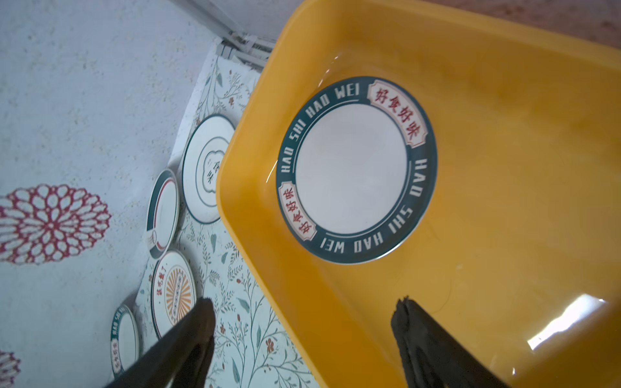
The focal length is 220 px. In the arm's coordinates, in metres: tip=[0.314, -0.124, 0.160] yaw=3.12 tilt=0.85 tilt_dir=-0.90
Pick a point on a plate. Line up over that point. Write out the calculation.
Plate: at (356, 167)
Spot straight below the gripper: (391, 263)
Error right in the picture ~ -0.025 m
Error up in the picture ~ 0.088 m
Picture right, in the arm's axes = (cos(yaw), sin(yaw)) = (cos(3.12), sin(3.12)) = (-1.000, 0.022)
Picture up, in the arm's axes = (-sin(yaw), cos(yaw)) = (-0.022, -1.000)
Move = error right * picture right + error up * picture up = -0.025 * (-1.000, 0.022) + 0.088 * (-0.022, -1.000) = (0.023, -0.089) m
Goal = tip + move = (0.314, -0.124) + (0.023, -0.089) = (0.337, -0.213) m
Distance to move = sqrt(0.023**2 + (-0.089)**2) = 0.092 m
Lined up before moving (within 0.02 m)? 0.092 >= 0.02, so no
